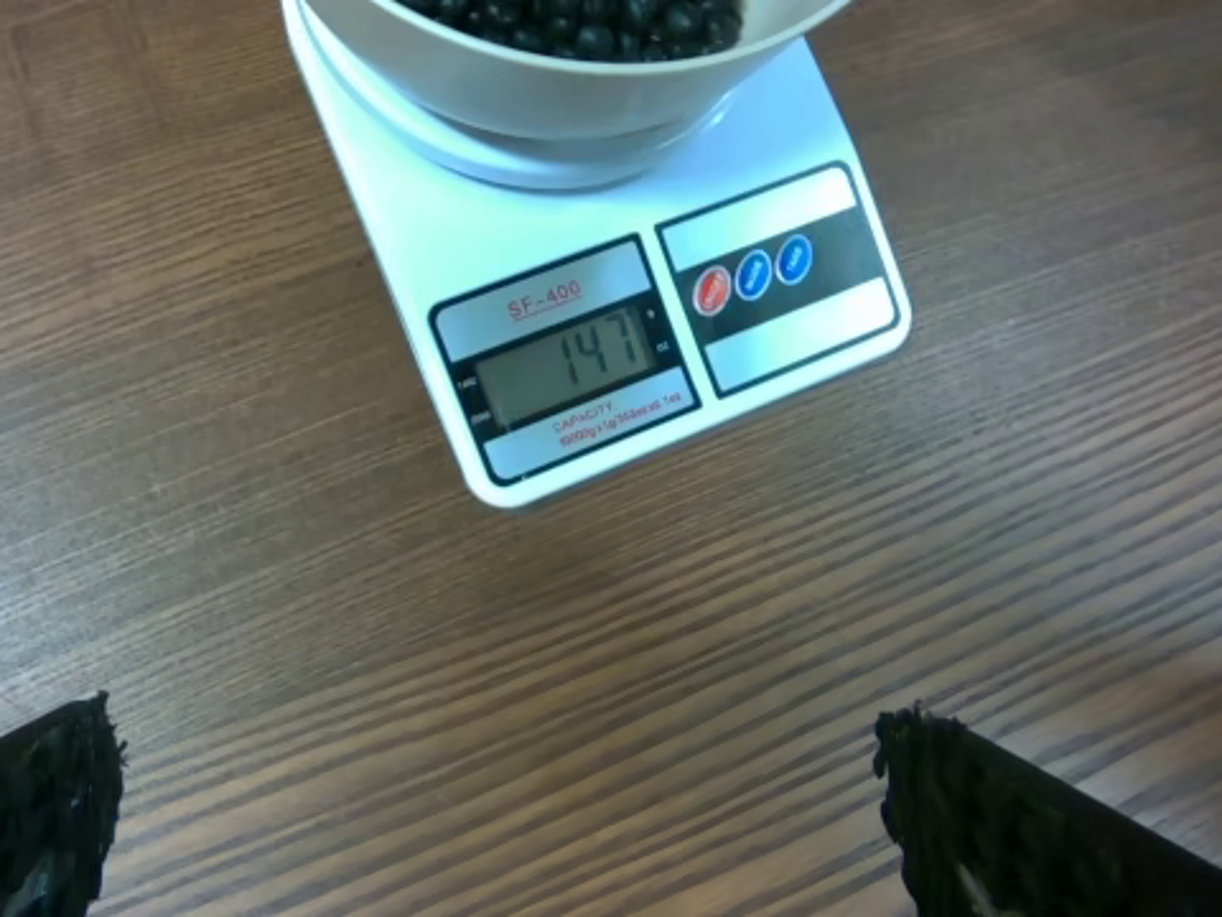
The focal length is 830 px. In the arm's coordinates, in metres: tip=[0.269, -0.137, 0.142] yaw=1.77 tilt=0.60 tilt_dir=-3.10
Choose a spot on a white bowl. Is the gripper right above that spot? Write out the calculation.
White bowl: at (505, 90)
Where the gripper would land: (460, 641)
Offset right in the image ≈ 0.003 m
Offset up in the image ≈ 0.122 m
Image right, in the arm's axes = (cos(yaw), sin(yaw)) = (cos(1.77), sin(1.77)) = (-0.198, 0.980)
Image up, in the arm's axes = (-sin(yaw), cos(yaw)) = (-0.980, -0.198)
Move = offset right × image right + offset up × image up = 0.003 × (-0.198, 0.980) + 0.122 × (-0.980, -0.198) = (-0.120, -0.021) m
Target = tip + move = (0.269, -0.137) + (-0.120, -0.021) = (0.149, -0.158) m
Distance to move = √((-0.120)² + (-0.021)²) = 0.122 m
Lined up (within 0.02 m)? 0.122 ≥ 0.02, so no
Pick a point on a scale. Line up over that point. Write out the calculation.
Scale: at (640, 304)
Where the gripper would land: (460, 641)
Offset right in the image ≈ 0.050 m
Offset up in the image ≈ 0.099 m
Image right, in the arm's axes = (cos(yaw), sin(yaw)) = (cos(1.77), sin(1.77)) = (-0.198, 0.980)
Image up, in the arm's axes = (-sin(yaw), cos(yaw)) = (-0.980, -0.198)
Move = offset right × image right + offset up × image up = 0.050 × (-0.198, 0.980) + 0.099 × (-0.980, -0.198) = (-0.107, 0.029) m
Target = tip + move = (0.269, -0.137) + (-0.107, 0.029) = (0.162, -0.108) m
Distance to move = √((-0.107)² + 0.029²) = 0.111 m
Lined up to begin with (within 0.02 m)? 0.111 ≥ 0.02, so no
